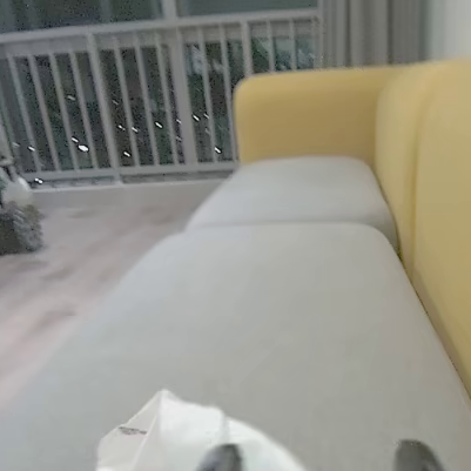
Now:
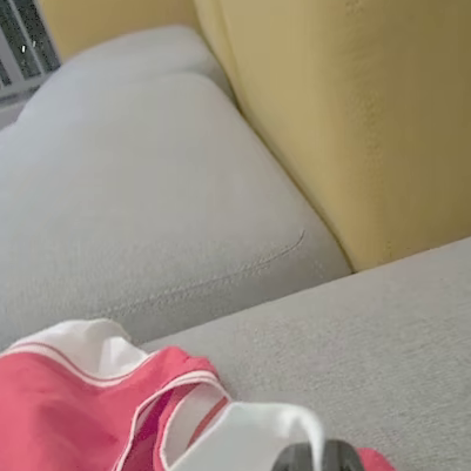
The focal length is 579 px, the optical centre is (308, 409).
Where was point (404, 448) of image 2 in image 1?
out of view
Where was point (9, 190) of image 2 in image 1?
[183, 333]
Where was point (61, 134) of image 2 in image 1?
[240, 270]
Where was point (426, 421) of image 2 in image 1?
out of view
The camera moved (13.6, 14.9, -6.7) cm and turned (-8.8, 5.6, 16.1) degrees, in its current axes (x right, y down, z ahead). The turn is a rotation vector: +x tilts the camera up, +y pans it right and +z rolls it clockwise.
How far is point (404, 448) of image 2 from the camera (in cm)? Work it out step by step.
Same point in image 1: out of view, so can't triangulate
Depth by eye ≈ 24.7 cm
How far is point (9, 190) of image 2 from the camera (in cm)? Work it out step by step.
Same point in image 1: (183, 333)
Lens distortion: small
Corrected for the turn = (183, 333) rotated by (8.8, -5.6, -16.1) degrees = (88, 286)
Disparity in y = 286 − 190 = 96 px
Pixels from centre = 286 − 409 = -123 px
Depth = (focal length × move down − pixels from centre × move ahead) ÷ disparity = (579 × 14.9 − (-123) × (-6.7)) ÷ 96 = (8627.1 − 824.1) ÷ 96 = 7803 ÷ 96 = 81.3 cm
